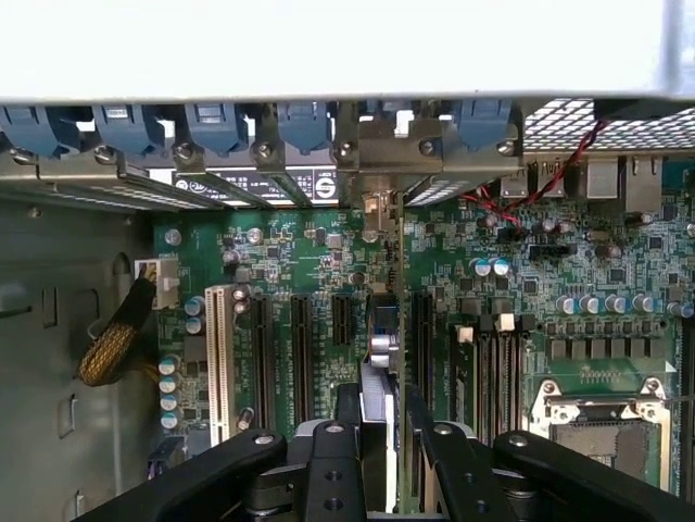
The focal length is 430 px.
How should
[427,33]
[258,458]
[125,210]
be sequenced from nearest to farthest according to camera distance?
[427,33]
[258,458]
[125,210]

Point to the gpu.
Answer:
[379,338]

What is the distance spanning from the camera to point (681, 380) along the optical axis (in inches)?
8.83

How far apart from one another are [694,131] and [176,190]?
0.182m

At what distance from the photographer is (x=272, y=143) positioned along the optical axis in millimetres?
106

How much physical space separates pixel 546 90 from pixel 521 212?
160 mm

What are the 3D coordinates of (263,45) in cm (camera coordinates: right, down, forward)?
(-1.3, -3.3, 6.4)

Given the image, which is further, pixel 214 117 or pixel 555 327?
pixel 555 327

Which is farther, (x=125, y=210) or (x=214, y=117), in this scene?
(x=125, y=210)

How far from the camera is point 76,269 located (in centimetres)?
16.7

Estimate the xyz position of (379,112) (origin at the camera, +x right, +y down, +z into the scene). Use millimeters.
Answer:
(8, -38, 104)

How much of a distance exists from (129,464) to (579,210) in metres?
0.255

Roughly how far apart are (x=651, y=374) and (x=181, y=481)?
240mm

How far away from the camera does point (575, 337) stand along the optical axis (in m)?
0.221

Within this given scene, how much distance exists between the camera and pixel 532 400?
0.732 feet

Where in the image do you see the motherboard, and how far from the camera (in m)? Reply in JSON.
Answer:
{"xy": [326, 271], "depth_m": 0.219}

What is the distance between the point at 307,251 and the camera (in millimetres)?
218

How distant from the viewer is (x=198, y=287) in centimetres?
21.8

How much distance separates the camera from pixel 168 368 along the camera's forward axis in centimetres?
21.3
